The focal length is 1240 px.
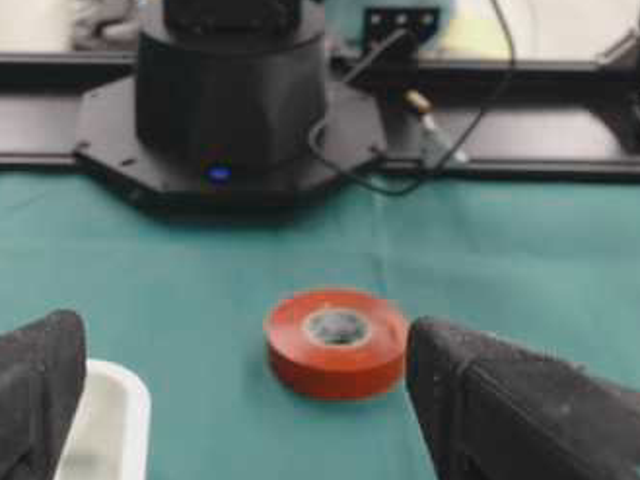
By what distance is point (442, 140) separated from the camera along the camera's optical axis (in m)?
0.862

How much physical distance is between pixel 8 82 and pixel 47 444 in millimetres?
807

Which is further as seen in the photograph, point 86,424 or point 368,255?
point 368,255

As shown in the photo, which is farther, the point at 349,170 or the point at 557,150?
the point at 557,150

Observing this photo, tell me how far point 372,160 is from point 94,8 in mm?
1559

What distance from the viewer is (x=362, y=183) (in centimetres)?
77.4

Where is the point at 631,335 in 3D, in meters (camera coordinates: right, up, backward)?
(0.167, -0.052, -0.682)

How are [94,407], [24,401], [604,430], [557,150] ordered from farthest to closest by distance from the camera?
[557,150] > [94,407] > [24,401] > [604,430]

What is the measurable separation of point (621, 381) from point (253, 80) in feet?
0.892

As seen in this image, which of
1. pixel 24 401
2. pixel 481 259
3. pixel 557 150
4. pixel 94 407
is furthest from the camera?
pixel 557 150

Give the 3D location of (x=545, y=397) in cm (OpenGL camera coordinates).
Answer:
(2.2, -1.5, -12.2)

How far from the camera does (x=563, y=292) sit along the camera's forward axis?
2.354ft

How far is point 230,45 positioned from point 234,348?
7.66 inches

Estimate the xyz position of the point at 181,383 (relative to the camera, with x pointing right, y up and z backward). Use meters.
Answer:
(-0.069, -0.072, -0.618)

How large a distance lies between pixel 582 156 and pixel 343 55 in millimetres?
183

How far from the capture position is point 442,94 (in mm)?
935

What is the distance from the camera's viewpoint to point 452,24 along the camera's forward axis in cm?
121.1

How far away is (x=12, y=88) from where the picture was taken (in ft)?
2.997

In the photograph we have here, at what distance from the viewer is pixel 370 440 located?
0.591 meters

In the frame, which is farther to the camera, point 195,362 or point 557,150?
point 557,150

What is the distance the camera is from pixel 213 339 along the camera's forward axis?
65.3 cm

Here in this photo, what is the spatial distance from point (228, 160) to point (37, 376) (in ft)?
2.070

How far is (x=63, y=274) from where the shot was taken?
0.700 m
